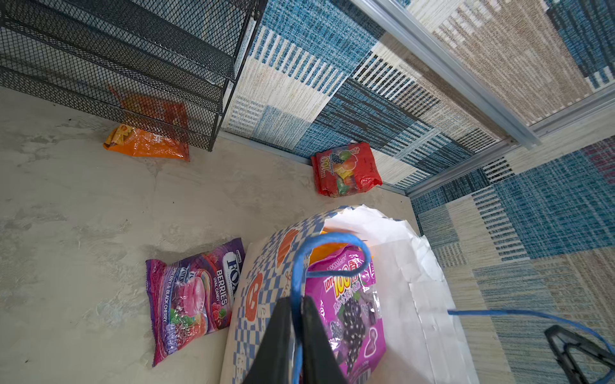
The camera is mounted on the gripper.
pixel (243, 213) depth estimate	476 mm.
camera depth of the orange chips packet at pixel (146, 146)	415 mm.
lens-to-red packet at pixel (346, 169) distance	584 mm.
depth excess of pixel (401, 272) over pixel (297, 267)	238 mm.
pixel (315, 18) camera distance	371 mm.
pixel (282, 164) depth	598 mm.
